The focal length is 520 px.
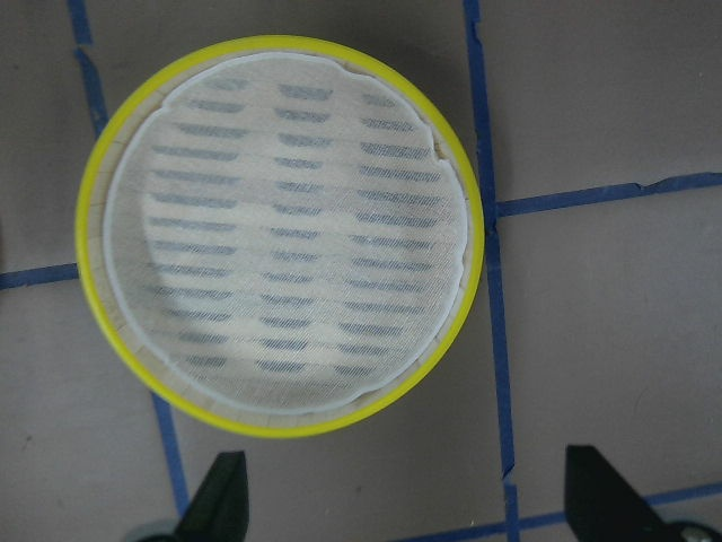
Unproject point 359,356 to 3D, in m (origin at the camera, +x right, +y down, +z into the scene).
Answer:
(-0.003, 0.055, 0.339)

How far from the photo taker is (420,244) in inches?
12.87

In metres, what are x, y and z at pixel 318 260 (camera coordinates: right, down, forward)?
(-0.028, -0.007, 0.326)

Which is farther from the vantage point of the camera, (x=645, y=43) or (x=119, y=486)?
(x=119, y=486)

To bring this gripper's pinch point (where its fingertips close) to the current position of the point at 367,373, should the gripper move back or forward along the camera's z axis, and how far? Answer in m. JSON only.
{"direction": "forward", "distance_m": 0.180}

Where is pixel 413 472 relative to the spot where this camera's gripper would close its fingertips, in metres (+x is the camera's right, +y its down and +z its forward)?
(0.025, 0.090, 0.225)

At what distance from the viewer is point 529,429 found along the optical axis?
385 mm

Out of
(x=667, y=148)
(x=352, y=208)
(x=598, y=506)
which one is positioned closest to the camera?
(x=598, y=506)

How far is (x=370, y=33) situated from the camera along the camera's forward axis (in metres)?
0.327

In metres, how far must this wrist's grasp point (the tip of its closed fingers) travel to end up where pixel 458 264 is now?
0.174

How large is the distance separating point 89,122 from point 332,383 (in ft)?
0.735

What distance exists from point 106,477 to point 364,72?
1.057ft

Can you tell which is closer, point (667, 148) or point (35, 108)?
point (35, 108)

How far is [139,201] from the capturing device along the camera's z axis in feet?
1.014

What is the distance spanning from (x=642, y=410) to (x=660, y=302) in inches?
3.26

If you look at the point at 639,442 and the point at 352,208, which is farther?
the point at 639,442

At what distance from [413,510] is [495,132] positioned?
0.277 m

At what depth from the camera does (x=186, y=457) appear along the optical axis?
371 millimetres

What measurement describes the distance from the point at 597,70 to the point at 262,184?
228 millimetres

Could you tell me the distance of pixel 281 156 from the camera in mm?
312

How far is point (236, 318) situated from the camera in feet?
1.080

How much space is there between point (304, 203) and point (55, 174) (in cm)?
16.0

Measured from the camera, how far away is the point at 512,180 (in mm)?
350

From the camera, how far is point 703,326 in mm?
379

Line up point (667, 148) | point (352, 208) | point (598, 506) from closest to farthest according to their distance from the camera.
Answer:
point (598, 506) → point (352, 208) → point (667, 148)

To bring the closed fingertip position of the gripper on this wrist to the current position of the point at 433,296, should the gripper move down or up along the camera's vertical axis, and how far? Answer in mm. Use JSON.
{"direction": "up", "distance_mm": 42}

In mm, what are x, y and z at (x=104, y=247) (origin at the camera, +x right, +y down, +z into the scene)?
(-149, -13, 301)
